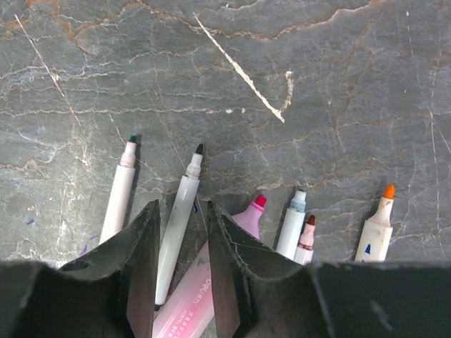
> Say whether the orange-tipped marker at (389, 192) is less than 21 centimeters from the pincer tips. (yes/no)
yes
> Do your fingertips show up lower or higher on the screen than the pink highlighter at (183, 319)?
In the photo, the fingertips appear higher than the pink highlighter at (183, 319).
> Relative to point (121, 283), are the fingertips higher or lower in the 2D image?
The fingertips are higher in the 2D image.
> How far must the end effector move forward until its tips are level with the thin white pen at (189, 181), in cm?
That'd be 1.3 centimeters.
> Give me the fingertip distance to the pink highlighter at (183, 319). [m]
I estimate 0.056 meters.
